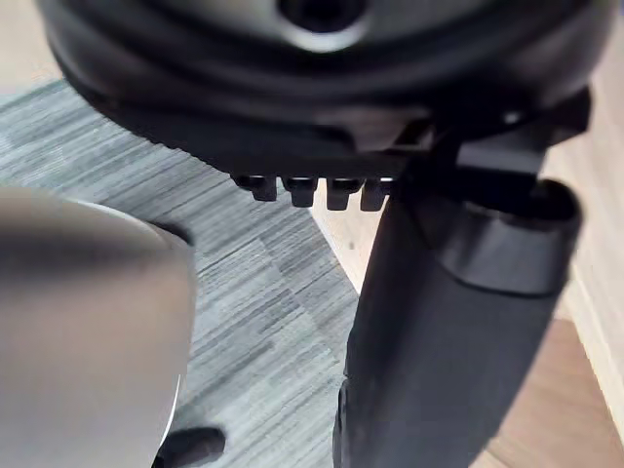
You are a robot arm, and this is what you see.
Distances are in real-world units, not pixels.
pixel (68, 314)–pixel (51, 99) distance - 52.7 cm
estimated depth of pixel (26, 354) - 12.2 cm
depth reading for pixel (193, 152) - 6.3 cm
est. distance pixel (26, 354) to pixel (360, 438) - 14.8 cm
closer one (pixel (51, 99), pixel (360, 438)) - pixel (360, 438)
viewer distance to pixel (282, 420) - 59.8 cm
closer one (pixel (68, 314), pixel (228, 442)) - pixel (68, 314)
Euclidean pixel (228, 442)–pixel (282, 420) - 10.8 cm
